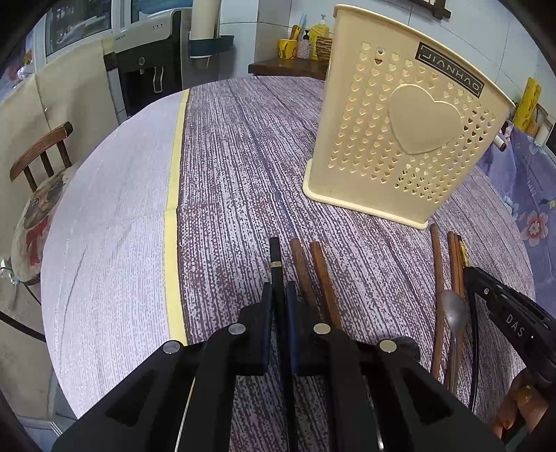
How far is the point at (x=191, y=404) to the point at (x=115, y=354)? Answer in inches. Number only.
3.9
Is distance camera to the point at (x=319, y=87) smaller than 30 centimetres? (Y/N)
N.
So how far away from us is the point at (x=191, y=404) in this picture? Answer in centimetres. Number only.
4.0
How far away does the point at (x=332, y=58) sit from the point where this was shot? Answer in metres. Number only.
0.090
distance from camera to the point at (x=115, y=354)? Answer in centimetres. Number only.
8.9
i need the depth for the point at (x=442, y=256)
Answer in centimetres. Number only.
16.0
